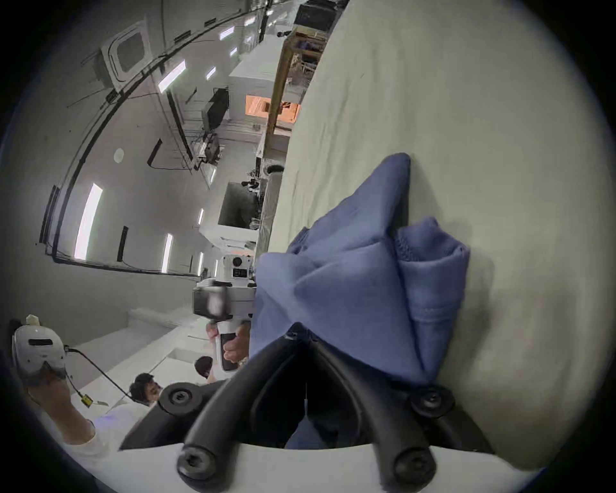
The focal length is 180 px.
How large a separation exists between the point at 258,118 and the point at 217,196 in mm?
3765

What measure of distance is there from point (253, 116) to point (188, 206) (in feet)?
15.110

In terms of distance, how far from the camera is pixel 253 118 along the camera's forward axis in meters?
6.268

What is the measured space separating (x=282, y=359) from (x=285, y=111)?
8256 millimetres

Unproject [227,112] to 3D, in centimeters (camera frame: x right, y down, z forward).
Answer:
(-339.2, -564.4, 584.0)

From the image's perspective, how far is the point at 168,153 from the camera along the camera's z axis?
435.6cm

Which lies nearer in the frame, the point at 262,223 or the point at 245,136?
the point at 262,223

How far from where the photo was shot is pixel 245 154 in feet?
22.386

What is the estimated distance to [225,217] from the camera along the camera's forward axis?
6.922 metres

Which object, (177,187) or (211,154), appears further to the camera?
(211,154)

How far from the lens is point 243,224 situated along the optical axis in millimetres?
7106

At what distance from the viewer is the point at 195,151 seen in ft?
18.006

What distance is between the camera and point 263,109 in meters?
5.940

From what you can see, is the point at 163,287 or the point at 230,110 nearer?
the point at 163,287

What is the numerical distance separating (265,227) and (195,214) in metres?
6.503

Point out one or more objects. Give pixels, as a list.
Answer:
- shirt (350,284)

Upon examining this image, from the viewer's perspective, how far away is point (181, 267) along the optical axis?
6.116 meters

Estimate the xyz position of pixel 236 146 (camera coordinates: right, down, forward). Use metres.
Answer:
(-3.115, -4.334, 6.758)
